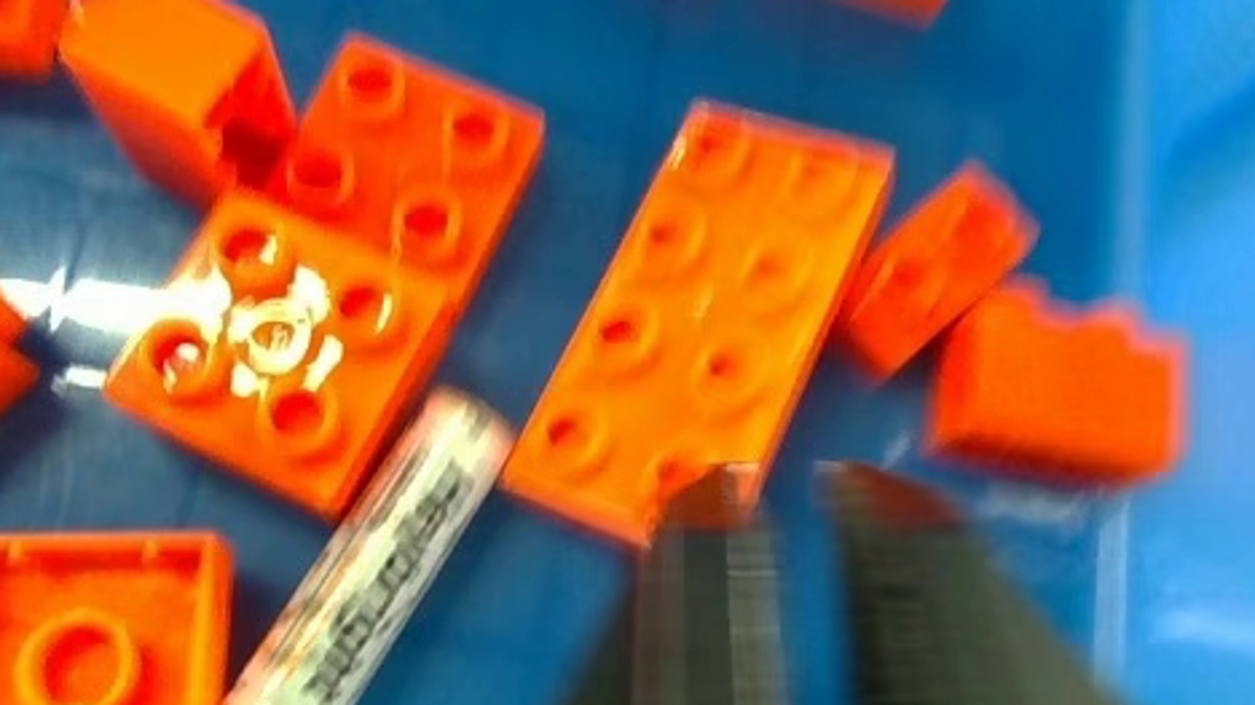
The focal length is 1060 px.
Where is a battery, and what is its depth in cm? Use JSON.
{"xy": [304, 682], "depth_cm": 12.5}
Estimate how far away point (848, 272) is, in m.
0.150
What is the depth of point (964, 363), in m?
0.149
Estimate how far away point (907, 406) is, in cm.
15.7
